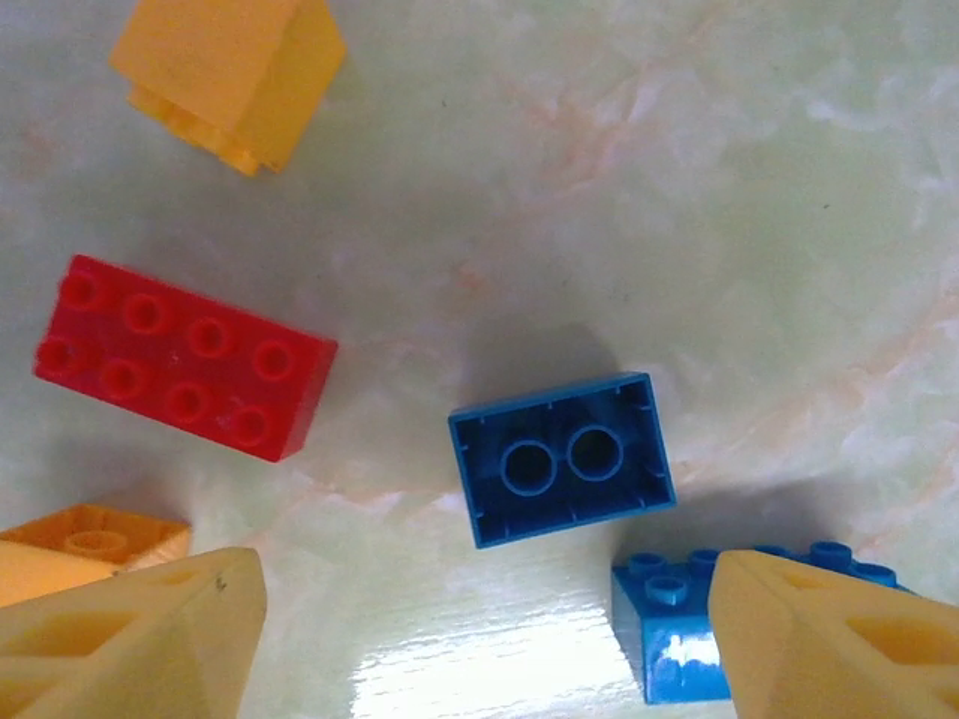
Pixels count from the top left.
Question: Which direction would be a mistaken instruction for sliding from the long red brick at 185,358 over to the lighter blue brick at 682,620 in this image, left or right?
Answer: left

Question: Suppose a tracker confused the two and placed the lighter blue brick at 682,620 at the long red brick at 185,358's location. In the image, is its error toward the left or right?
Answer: left

